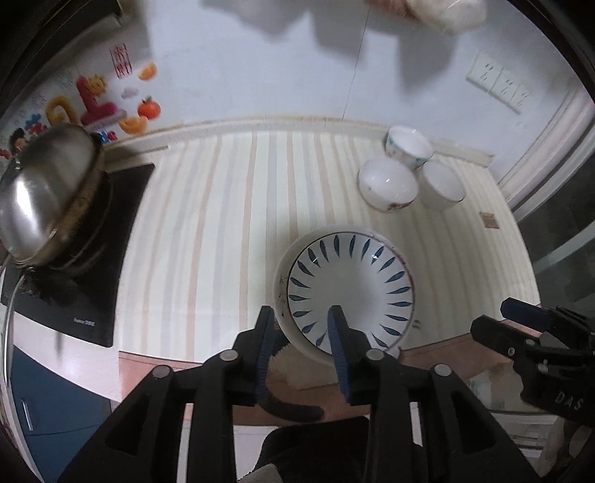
[request] What's the distance from my viewpoint to pixel (328, 302)?
(A) 166mm
(B) 311mm
(C) 88mm
[reply] B
[request] Estimate the distance between the camera and pixel (292, 160).
(A) 443mm
(B) 1156mm
(C) 715mm
[reply] A
[request] Which one is farther, camera-wise: pixel (343, 158) or pixel (403, 200)?
(A) pixel (403, 200)
(B) pixel (343, 158)
[reply] B
[request] Give me the depth of pixel (288, 358).
(A) 192mm
(B) 433mm
(C) 288mm
[reply] C
[request] Less than 140mm between the lens and pixel (314, 280)?
(A) Yes
(B) No
[reply] B
[request] Tell me the distance between the camera and pixel (220, 98).
(A) 390mm
(B) 190mm
[reply] A
